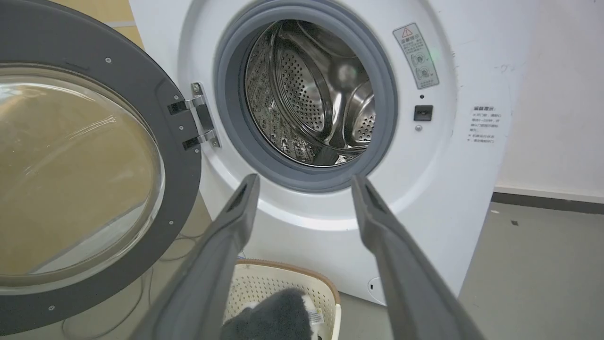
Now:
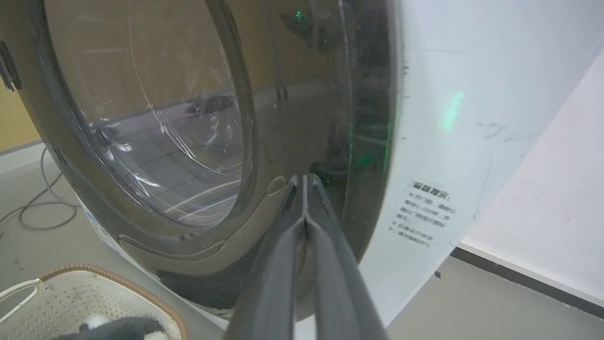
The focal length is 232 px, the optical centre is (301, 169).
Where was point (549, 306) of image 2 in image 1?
out of view
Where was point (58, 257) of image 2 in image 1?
hidden
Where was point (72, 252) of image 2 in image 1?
hidden
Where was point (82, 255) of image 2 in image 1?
hidden
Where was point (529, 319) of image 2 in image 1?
out of view
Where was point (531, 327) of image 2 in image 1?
out of view
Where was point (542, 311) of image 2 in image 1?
out of view
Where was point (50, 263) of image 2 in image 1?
hidden
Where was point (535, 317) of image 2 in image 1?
out of view
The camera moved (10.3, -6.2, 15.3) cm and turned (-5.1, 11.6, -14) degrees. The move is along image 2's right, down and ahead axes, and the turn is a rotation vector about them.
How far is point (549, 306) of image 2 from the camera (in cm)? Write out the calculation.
In image 1: out of view, so can't triangulate
Depth: about 64.2 cm
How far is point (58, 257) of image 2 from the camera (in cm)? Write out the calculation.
In image 1: hidden, so can't triangulate
Depth: about 53.2 cm
